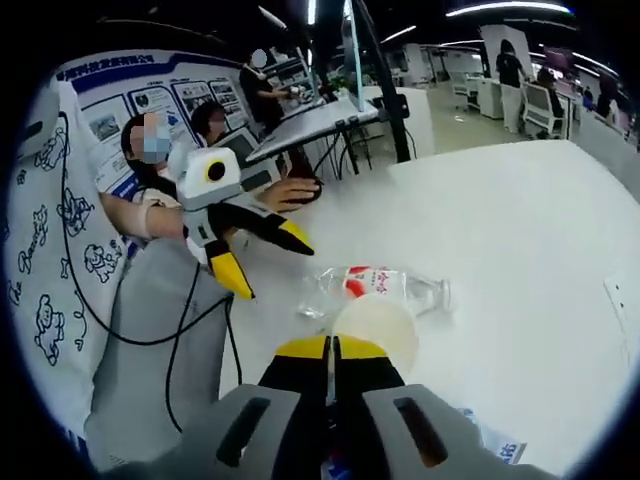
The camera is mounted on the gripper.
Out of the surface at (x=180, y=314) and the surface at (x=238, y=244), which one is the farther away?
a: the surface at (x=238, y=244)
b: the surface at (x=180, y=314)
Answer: a
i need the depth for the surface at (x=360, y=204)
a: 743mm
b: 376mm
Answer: b
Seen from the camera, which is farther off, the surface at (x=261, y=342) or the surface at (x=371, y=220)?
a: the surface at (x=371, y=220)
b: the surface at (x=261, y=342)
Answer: a
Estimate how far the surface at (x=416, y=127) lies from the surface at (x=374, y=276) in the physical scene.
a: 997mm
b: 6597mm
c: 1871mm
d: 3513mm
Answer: c
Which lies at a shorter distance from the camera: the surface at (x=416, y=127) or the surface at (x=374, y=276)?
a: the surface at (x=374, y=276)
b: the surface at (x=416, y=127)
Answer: a
